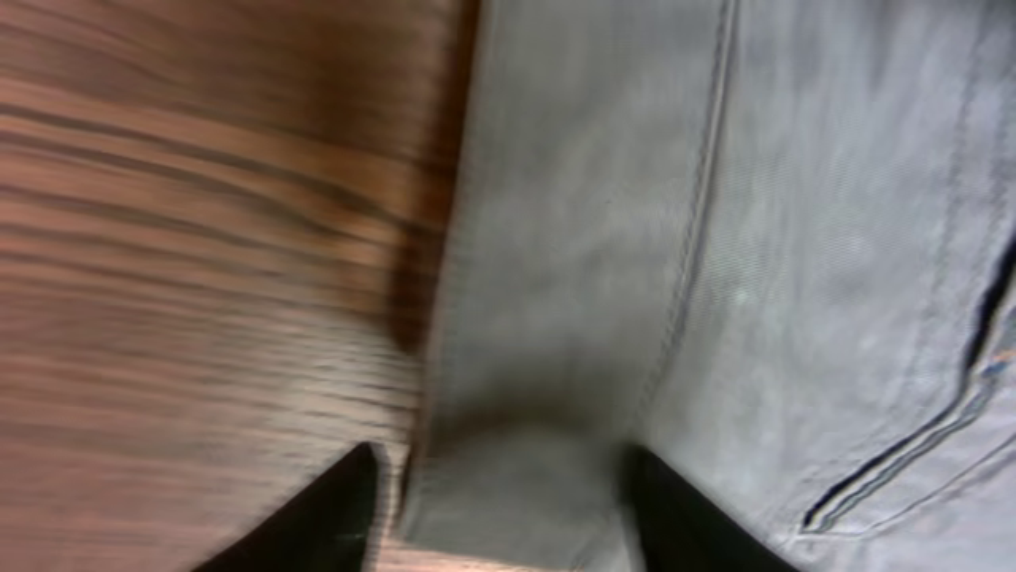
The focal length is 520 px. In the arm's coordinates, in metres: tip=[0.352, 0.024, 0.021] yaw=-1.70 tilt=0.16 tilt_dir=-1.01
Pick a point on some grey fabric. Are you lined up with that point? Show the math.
Grey fabric: at (735, 213)
Spot straight below the gripper: (490, 388)
Offset right in the image ≈ 0.054 m
Offset up in the image ≈ 0.040 m
Image right, in the arm's axes = (cos(yaw), sin(yaw)) = (cos(-1.70), sin(-1.70)) = (-0.129, -0.992)
Image up, in the arm's axes = (-sin(yaw), cos(yaw)) = (0.992, -0.129)
Move = offset right × image right + offset up × image up = 0.054 × (-0.129, -0.992) + 0.040 × (0.992, -0.129) = (0.033, -0.059) m
New position = tip + move = (0.352, 0.024) + (0.033, -0.059) = (0.385, -0.035) m
Distance to move = √(0.033² + (-0.059)²) = 0.068 m
Lined up (within 0.02 m)? 0.068 ≥ 0.02, so no
